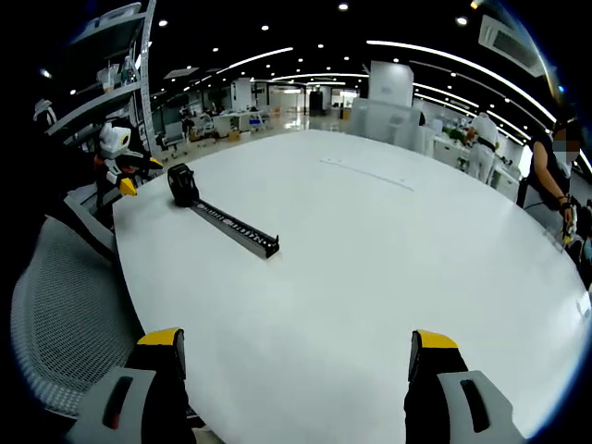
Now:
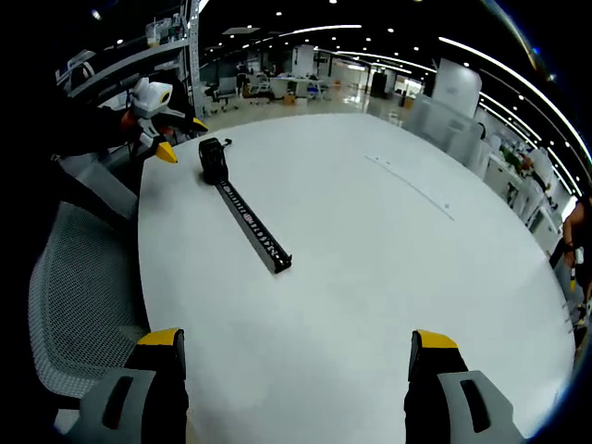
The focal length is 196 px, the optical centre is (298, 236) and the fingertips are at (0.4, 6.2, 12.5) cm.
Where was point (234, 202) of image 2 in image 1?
[211, 213]
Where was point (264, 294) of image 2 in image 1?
[256, 281]
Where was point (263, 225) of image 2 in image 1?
[243, 223]
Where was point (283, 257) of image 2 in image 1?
[270, 241]
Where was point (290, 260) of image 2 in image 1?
[277, 242]
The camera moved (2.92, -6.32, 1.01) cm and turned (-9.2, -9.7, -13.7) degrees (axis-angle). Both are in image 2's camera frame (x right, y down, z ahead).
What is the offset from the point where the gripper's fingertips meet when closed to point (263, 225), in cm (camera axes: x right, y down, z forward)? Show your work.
Match in image 1: (243, 223)
Lens distortion: small
Corrected for the turn = (243, 223) rotated by (9.2, 9.7, 13.7) degrees = (285, 183)
Shift in y = 183 − 225 = -42 px
Pixels from centre = 183 − 236 = -53 px
Depth = (focal length × move down − pixels from centre × move ahead) / shift = (196 × (-6.32) − (-53) × 1.01) / (-42) = (-1238.72 − (-53.53)) / (-42) = -1185.19 / (-42) = 28.2 cm
Right of the camera = (x − centre x) × depth / focal length = (263 − 298) × 28.2 / 196 = -5.0 cm
Down from the camera = (y − centre y) × depth / focal length = (225 − 236) × 28.2 / 196 = -1.6 cm
Offset = (right, down, depth) − fingertips = (-5.0, -1.6, 28.2) − (0.4, 6.2, 12.5) = (-5.4, -7.8, 15.7) cm
Would the fingertips close on that exact spot? no
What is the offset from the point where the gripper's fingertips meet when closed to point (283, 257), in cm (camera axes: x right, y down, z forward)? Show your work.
Match in image 1: (270, 241)
Lens distortion: small
Corrected for the turn = (270, 241) rotated by (9.2, 9.7, 13.7) degrees = (306, 207)
Shift in y = 207 − 257 = -50 px
Pixels from centre = 207 − 236 = -29 px
Depth = (focal length × move down − pixels from centre × move ahead) / shift = (196 × (-6.32) − (-29) × 1.01) / (-50) = (-1238.72 − (-29.29)) / (-50) = -1209.43 / (-50) = 24.2 cm
Right of the camera = (x − centre x) × depth / focal length = (283 − 298) × 24.2 / 196 = -1.9 cm
Down from the camera = (y − centre y) × depth / focal length = (257 − 236) × 24.2 / 196 = 2.6 cm
Offset = (right, down, depth) − fingertips = (-1.9, 2.6, 24.2) − (0.4, 6.2, 12.5) = (-2.3, -3.6, 11.7) cm
Would the fingertips close on that exact spot? no
